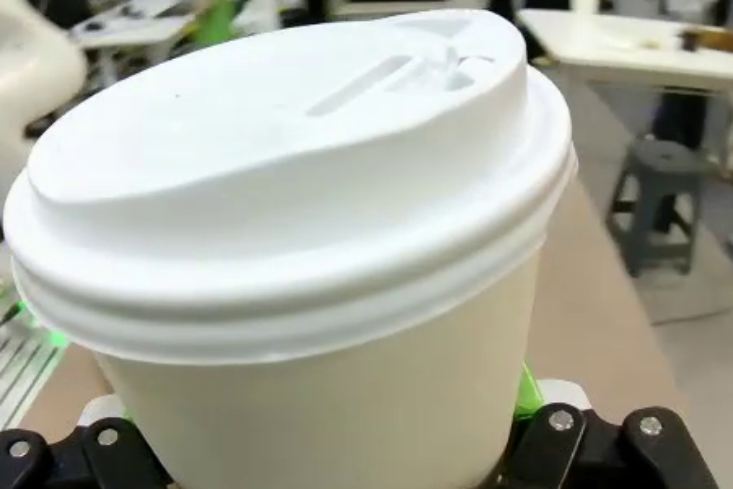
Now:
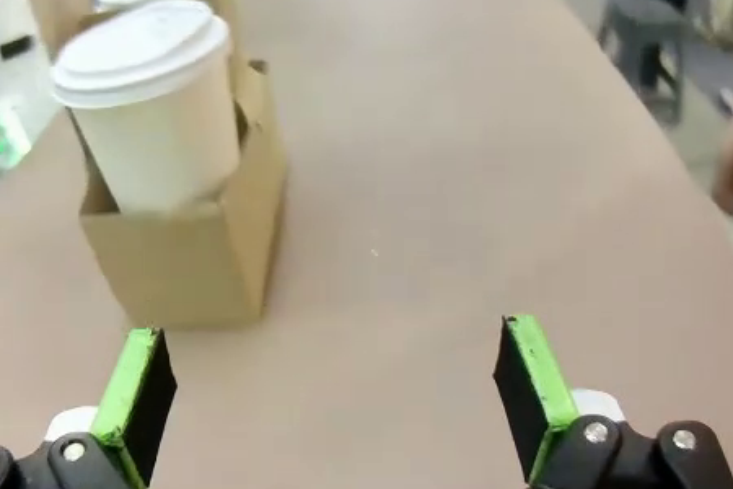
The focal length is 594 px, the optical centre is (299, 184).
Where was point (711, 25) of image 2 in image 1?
[726, 162]
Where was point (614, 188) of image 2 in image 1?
out of view
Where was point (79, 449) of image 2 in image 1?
on the gripper
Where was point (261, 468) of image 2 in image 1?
out of view
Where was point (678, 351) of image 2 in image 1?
out of view
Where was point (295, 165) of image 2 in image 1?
hidden
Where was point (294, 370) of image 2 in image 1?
out of view
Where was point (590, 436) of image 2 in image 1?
on the gripper
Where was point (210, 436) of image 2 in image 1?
out of view
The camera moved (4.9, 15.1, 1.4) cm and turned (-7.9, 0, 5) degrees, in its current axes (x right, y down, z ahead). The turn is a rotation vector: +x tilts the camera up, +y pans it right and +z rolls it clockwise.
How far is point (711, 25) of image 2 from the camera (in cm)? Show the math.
Same point in image 1: (726, 162)
Lens distortion: too large to triangulate
Estimated depth ~ 253.8 cm
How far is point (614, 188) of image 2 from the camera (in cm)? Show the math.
Same point in image 1: out of view, so can't triangulate
Estimated depth ~ 38.5 cm
